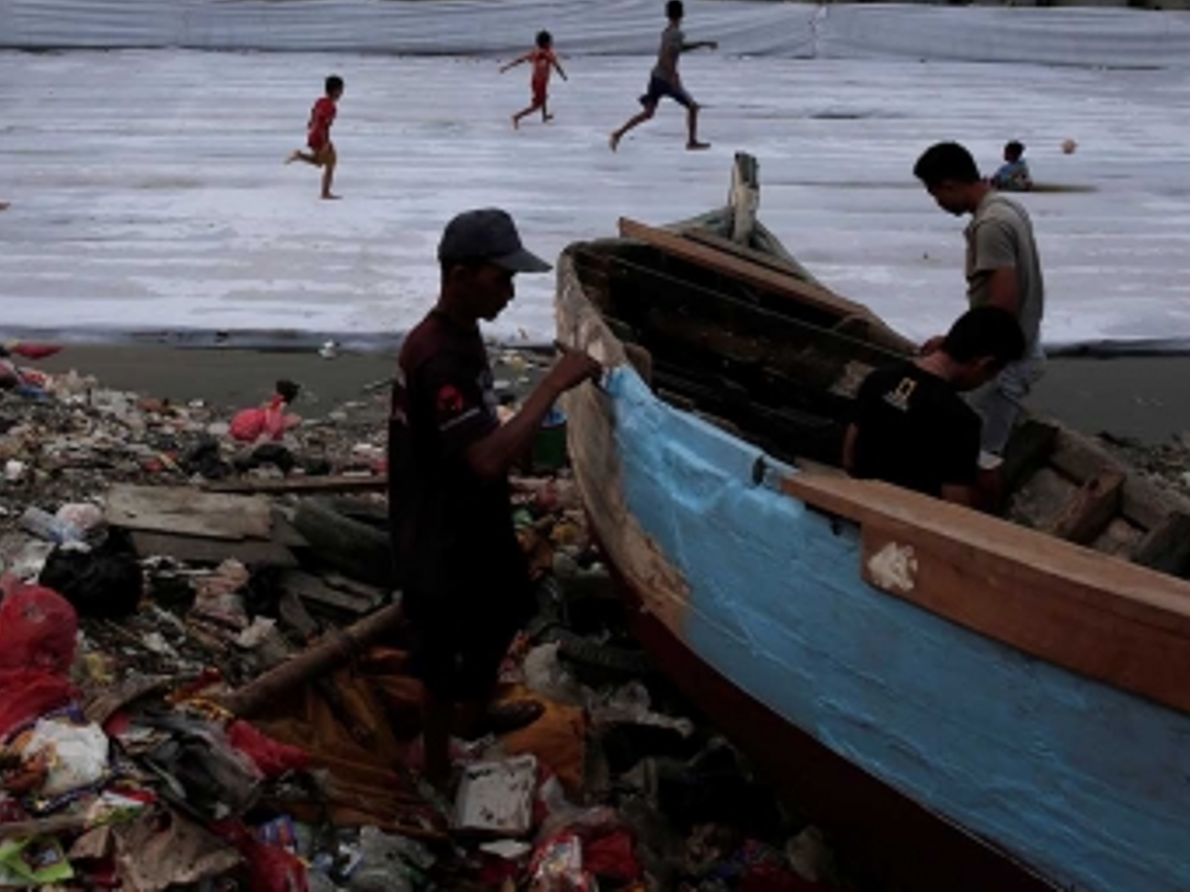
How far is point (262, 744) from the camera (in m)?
4.230
